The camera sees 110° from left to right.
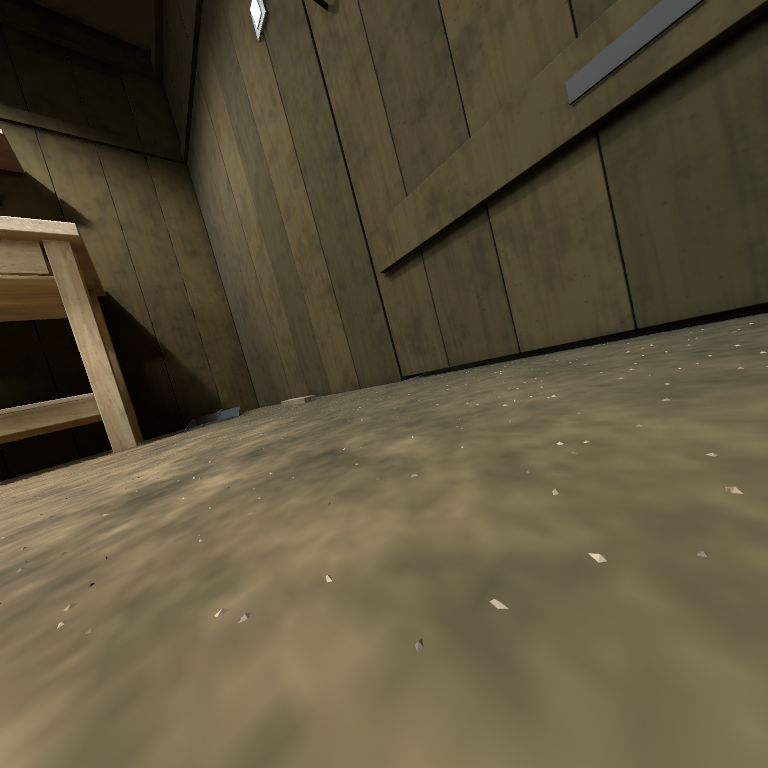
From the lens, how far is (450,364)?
2.130 feet

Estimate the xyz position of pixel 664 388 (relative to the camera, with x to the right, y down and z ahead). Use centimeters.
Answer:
(16.5, 0.3, 15.8)

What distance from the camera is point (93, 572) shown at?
0.12 m

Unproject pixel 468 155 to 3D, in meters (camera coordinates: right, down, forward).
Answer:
(0.154, -0.416, 0.489)

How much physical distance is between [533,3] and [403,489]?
2.283ft

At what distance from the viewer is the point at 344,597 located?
0.07 m

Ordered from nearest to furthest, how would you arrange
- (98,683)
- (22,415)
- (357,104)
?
(98,683) < (357,104) < (22,415)

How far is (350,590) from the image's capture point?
71 millimetres

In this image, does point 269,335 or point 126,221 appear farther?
point 126,221

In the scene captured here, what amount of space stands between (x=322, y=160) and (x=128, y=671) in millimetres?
1061

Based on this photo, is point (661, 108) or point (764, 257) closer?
point (764, 257)

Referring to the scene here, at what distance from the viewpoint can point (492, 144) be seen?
45.7 centimetres

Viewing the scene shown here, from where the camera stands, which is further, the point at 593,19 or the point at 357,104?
the point at 357,104

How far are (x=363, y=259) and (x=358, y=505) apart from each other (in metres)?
0.79

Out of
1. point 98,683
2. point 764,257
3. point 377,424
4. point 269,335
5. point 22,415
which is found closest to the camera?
point 98,683

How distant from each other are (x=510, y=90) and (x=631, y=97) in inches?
7.40

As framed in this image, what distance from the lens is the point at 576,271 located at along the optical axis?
16.96 inches

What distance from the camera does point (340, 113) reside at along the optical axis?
0.72 metres

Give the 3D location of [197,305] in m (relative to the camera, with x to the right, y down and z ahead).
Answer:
(-1.227, -0.516, 1.770)

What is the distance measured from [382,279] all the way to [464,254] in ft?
0.84

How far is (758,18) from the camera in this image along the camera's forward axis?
0.28 metres

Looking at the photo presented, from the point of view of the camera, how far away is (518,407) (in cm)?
19.9

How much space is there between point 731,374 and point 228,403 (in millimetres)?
2082
